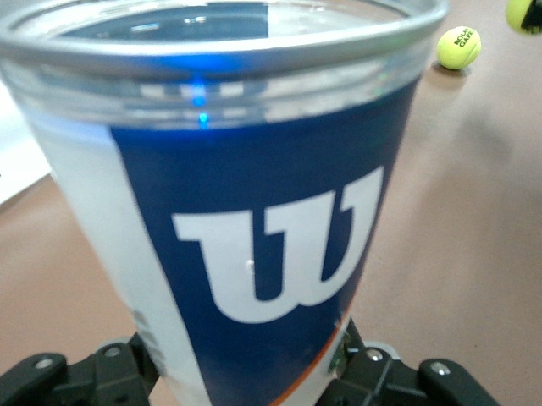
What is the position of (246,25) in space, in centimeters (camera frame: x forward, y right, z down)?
(13.9, -1.2, -7.7)

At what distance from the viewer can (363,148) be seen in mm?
74

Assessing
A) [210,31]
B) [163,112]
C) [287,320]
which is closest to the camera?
[163,112]

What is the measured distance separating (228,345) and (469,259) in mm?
321

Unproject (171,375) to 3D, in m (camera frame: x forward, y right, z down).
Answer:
(0.103, -0.032, 0.054)

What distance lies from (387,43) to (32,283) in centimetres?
35.7

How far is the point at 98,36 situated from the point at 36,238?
0.310 m

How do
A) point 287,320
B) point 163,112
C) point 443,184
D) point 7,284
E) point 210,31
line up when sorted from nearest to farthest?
point 163,112, point 287,320, point 210,31, point 7,284, point 443,184

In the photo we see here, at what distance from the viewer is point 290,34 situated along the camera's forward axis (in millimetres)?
140

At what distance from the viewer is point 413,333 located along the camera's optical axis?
0.276 metres

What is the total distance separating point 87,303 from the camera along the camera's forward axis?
0.955ft

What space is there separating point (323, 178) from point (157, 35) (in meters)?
0.097

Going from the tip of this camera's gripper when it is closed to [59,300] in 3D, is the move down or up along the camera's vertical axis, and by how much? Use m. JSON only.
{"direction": "down", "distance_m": 0.022}

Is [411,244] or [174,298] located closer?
[174,298]

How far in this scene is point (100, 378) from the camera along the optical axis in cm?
9.6

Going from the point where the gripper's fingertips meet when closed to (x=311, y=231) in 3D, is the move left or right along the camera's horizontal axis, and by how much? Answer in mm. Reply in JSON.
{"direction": "right", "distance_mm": 18}

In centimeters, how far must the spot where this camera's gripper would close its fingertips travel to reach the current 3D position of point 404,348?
16.6

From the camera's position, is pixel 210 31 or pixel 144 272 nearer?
pixel 144 272

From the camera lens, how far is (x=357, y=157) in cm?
7.3

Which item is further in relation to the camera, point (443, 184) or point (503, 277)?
point (443, 184)

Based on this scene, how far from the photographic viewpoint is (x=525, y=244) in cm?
33.7

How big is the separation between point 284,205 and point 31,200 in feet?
1.360

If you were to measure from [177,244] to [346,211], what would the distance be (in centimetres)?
3.7

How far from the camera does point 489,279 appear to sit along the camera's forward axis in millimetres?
310

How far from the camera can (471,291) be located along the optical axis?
302 millimetres

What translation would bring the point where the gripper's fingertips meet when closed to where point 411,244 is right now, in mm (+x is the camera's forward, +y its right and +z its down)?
(172, 152, -23)

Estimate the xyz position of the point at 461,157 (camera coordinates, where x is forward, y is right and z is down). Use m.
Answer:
(0.428, 0.248, -0.064)
